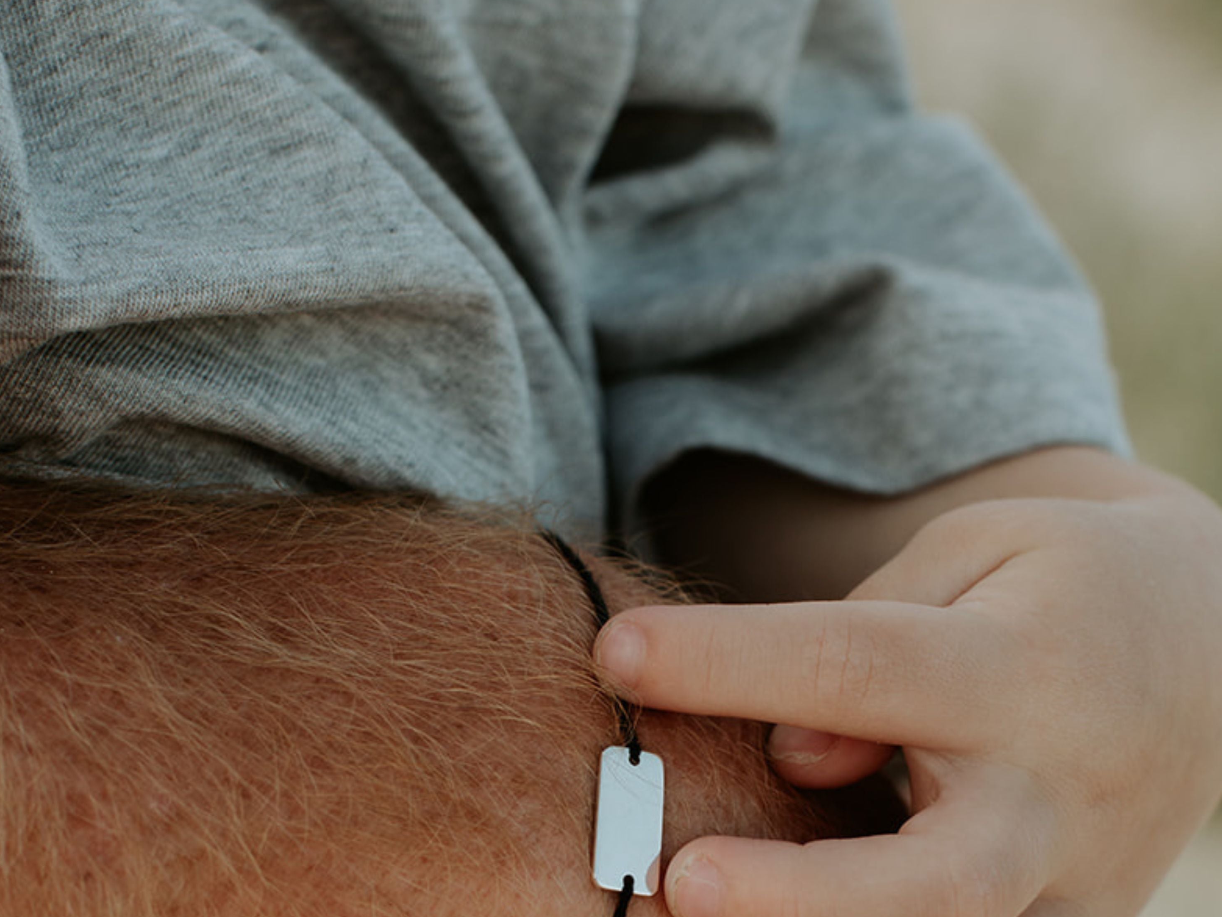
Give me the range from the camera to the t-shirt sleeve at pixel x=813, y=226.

12.4 in

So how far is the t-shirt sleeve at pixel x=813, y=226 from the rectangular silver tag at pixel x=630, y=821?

4.6 in

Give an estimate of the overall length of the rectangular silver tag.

0.5 in

